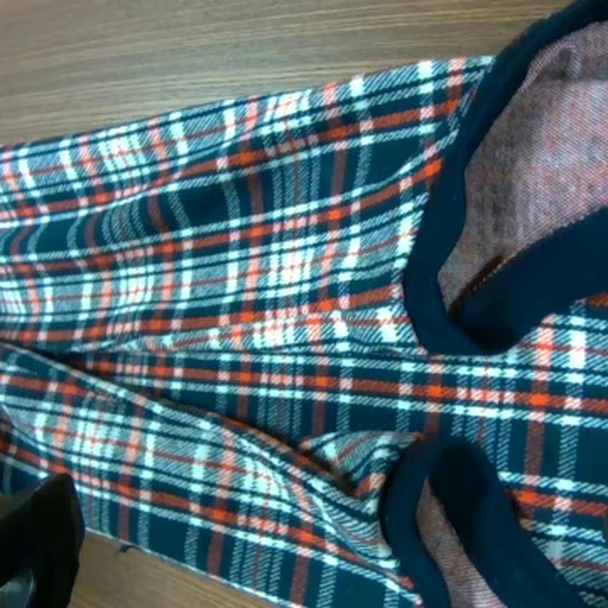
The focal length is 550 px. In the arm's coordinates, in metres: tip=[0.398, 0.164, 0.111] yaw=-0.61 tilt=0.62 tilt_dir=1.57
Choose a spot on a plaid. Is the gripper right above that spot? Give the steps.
Plaid: pixel (152, 345)
Where the gripper would land: (477, 418)
Offset right in the picture ~ -0.148 m
Offset up in the picture ~ 0.026 m
Picture right, in the arm's axes = (cos(yaw), sin(yaw)) = (cos(-0.61), sin(-0.61)) = (0.820, -0.573)
Picture up, in the arm's axes = (-sin(yaw), cos(yaw)) = (0.573, 0.820)
Move = offset right * picture right + offset up * picture up = -0.148 * (0.820, -0.573) + 0.026 * (0.573, 0.820) = (-0.106, 0.106) m
New position = tip + move = (0.398, 0.164) + (-0.106, 0.106) = (0.292, 0.270) m
Length of the move = sqrt((-0.106)**2 + 0.106**2) = 0.150 m
Lined up (within 0.02 m)? 0.150 >= 0.02, so no
